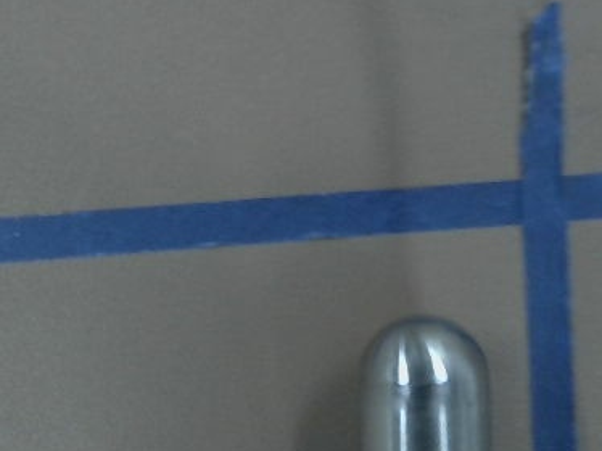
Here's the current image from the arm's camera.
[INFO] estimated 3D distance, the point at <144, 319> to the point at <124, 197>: 0.027 m
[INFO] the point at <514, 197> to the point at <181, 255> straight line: 0.073 m
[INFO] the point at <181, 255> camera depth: 0.166 m
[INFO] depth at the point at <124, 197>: 0.166 m
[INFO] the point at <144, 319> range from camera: 0.169 m
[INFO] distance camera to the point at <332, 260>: 0.164 m
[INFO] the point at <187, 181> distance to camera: 0.164 m
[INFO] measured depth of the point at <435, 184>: 0.159 m
